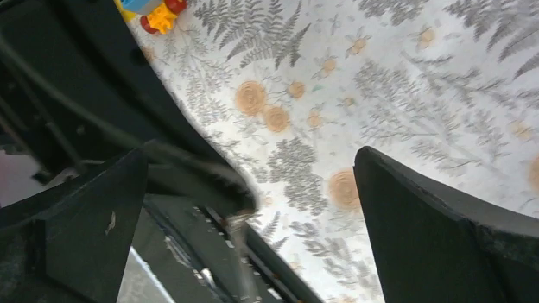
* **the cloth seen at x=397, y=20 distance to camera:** 35.3cm
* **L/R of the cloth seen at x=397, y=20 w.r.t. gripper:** right
